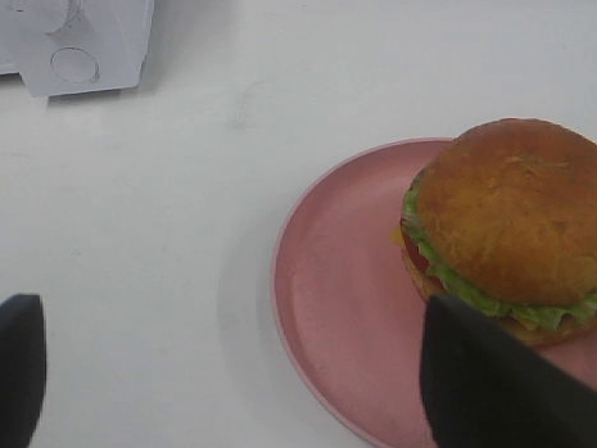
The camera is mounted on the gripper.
Q1. how far ahead along the gripper direction is the pink plate @ column 347, row 299
A1. Around 23.2 cm.

Q2. Gripper needs to go left or right to reach the burger @ column 519, row 221?
A2. Right.

Q3. What is the lateral distance, with direction, from the gripper tips to the pink plate @ column 347, row 299?
A3. Right: 7.3 cm.

Q4. Would moving the gripper 8 cm in its pointing direction leave it still before the burger @ column 519, row 221?
A4. Yes.

